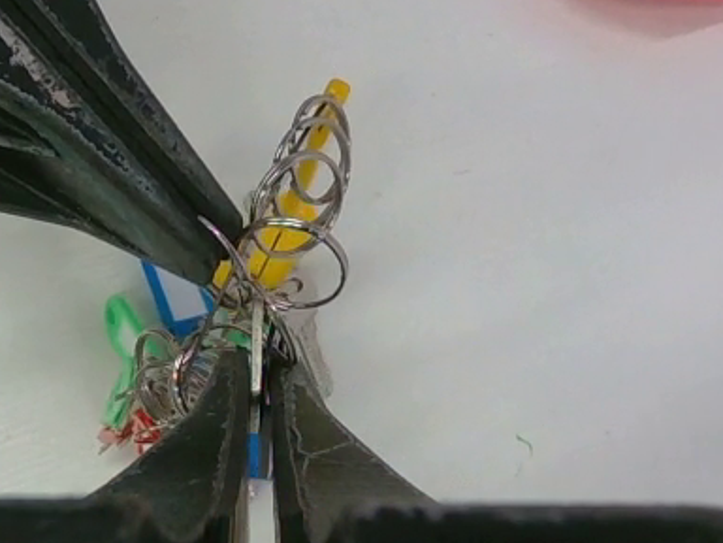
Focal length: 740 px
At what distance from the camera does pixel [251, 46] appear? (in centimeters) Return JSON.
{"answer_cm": 32.0}
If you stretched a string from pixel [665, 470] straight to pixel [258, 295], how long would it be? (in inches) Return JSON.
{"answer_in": 10.7}
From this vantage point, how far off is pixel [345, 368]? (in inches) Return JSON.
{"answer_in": 12.0}
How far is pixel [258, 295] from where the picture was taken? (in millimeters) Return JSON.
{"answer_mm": 137}
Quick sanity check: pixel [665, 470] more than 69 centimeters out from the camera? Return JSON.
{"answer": false}
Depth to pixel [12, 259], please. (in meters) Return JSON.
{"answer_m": 0.269}
